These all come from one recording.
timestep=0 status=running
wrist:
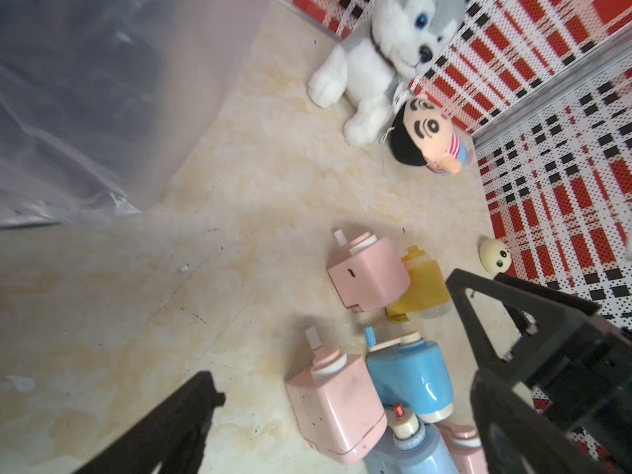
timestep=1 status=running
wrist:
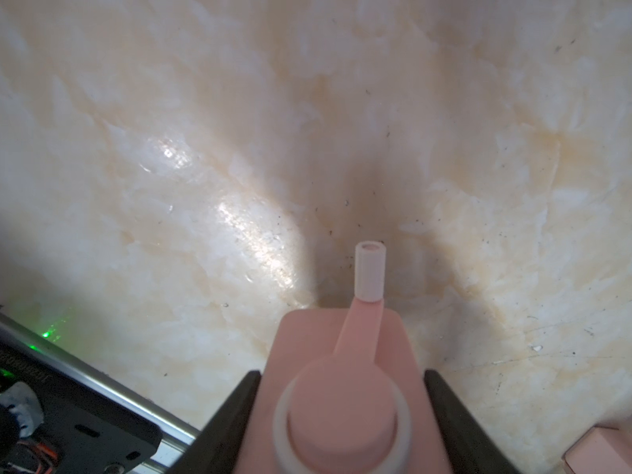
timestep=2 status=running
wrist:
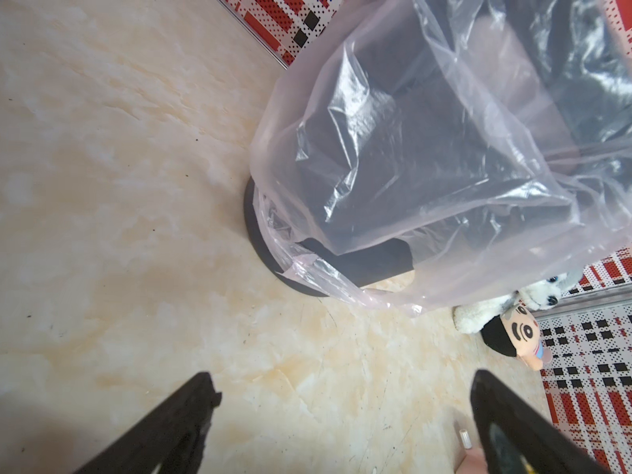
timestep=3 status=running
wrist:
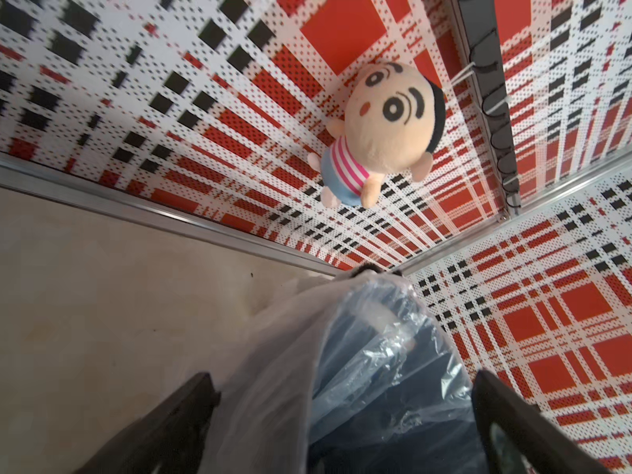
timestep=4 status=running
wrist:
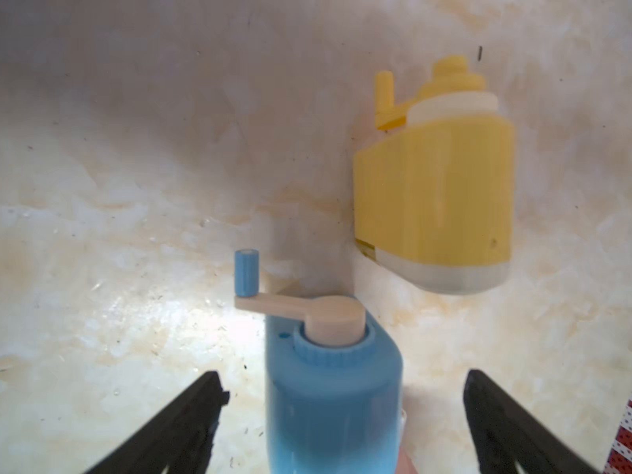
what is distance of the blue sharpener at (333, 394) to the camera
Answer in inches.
3.5 in

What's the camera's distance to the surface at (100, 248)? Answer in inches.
5.8 in

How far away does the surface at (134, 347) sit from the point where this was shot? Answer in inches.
6.2 in

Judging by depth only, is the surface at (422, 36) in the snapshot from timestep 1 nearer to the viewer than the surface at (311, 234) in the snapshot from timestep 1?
Yes

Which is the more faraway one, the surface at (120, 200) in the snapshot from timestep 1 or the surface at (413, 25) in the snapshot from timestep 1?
The surface at (120, 200) in the snapshot from timestep 1

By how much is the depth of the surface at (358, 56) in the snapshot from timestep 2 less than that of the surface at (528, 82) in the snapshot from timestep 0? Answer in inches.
19.5 in

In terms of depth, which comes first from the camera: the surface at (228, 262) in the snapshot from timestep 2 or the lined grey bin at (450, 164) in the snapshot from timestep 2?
The lined grey bin at (450, 164) in the snapshot from timestep 2

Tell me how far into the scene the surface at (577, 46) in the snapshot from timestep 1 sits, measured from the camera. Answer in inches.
4.5 in

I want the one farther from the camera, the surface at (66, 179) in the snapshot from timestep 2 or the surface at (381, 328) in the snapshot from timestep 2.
The surface at (381, 328) in the snapshot from timestep 2

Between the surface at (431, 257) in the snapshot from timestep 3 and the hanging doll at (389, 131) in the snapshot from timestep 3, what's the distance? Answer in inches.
25.9 in

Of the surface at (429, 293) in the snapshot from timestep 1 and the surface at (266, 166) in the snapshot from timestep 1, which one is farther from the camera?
The surface at (429, 293) in the snapshot from timestep 1

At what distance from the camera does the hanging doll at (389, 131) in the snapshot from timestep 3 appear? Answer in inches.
10.5 in

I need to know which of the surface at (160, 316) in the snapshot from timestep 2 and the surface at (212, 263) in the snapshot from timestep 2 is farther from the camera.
The surface at (212, 263) in the snapshot from timestep 2

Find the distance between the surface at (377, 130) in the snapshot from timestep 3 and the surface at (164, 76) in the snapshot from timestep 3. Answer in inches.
9.2 in

